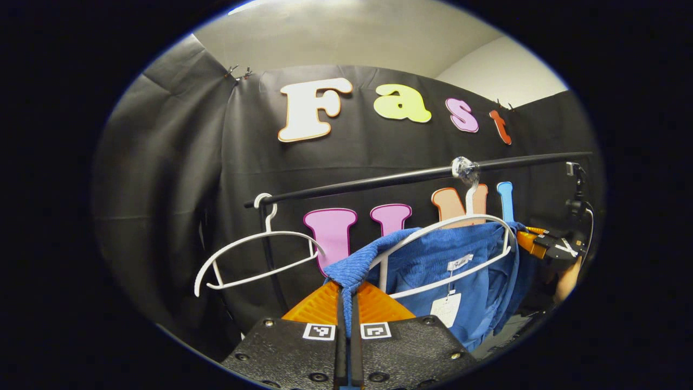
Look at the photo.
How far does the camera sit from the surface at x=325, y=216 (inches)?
Around 19.4 inches.

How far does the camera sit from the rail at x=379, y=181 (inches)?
Around 9.7 inches.

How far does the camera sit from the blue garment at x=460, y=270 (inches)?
Around 7.3 inches.

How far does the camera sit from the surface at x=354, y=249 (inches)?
Around 19.9 inches.

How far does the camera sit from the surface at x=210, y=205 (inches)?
Around 16.7 inches.

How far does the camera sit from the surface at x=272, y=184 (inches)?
Around 19.5 inches.

